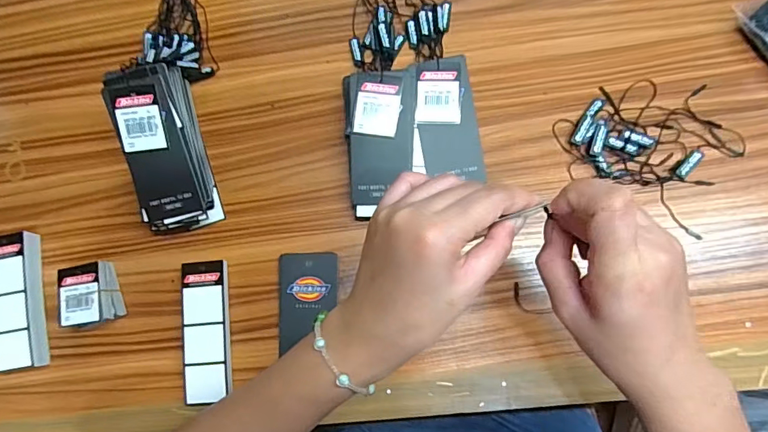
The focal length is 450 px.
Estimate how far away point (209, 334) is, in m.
0.380
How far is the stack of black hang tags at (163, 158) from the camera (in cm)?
38.2
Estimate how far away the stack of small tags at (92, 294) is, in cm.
39.5
